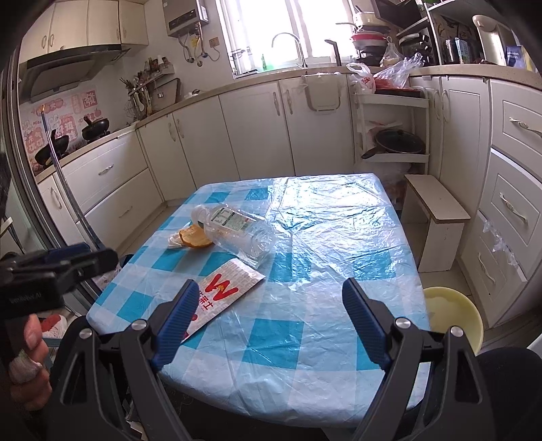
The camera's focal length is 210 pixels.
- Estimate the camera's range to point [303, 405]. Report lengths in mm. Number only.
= 124
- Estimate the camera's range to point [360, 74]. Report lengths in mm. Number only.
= 713
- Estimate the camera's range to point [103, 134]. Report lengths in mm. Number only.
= 1058
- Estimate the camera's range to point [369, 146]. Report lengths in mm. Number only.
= 889
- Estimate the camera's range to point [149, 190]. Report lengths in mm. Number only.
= 1403
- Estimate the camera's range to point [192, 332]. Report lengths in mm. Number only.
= 206
